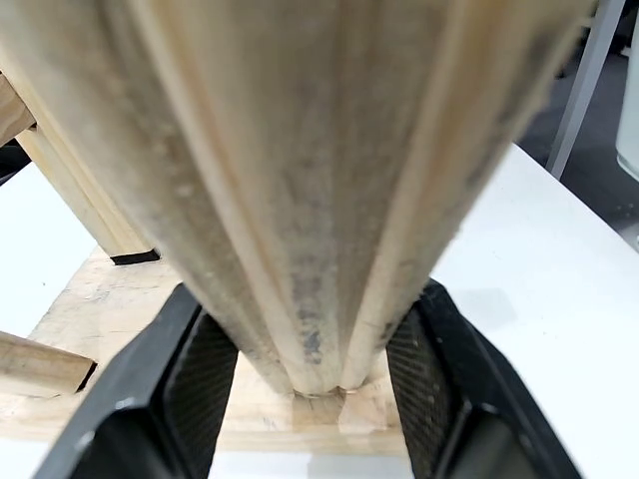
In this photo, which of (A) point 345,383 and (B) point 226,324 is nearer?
(B) point 226,324

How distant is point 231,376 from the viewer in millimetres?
75

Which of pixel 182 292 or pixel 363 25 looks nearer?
pixel 363 25

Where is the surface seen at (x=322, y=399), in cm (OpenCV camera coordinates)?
(0.2, 5.7, 11.9)

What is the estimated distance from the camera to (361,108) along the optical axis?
0.032 metres

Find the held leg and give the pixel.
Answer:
(319, 180)

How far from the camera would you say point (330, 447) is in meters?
0.114

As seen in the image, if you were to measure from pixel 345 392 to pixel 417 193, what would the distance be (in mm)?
100

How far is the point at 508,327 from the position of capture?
0.151 m

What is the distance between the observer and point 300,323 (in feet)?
0.211

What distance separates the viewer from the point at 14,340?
14.1 cm

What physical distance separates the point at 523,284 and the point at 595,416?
0.220 ft

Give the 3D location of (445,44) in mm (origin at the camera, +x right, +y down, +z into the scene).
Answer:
(12, -20, 29)

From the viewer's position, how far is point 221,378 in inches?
2.74

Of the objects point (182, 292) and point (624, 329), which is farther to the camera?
point (624, 329)

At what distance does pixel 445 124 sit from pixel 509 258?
0.176m

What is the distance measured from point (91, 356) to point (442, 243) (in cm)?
19.9

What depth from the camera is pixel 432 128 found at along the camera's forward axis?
35mm
